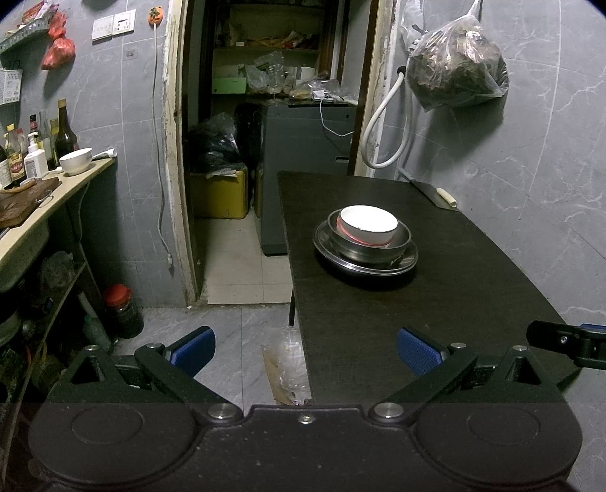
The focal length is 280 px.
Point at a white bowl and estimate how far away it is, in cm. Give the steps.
Pixel: (371, 226)
Opposite edges: (340, 214), (393, 234)
Apparent span = √((393 − 340)² + (234 − 214)²) = 57 px
True span ≈ 8.2 cm
Distance from the camera = focal length × true span / apparent span = 280 × 8.2 / 57 = 40.3 cm
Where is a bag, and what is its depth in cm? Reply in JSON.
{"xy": [455, 67], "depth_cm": 45.9}
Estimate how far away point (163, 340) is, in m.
1.108
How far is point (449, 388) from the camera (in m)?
0.066
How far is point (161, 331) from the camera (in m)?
1.146
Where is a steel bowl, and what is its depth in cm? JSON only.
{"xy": [364, 255], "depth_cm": 37.7}
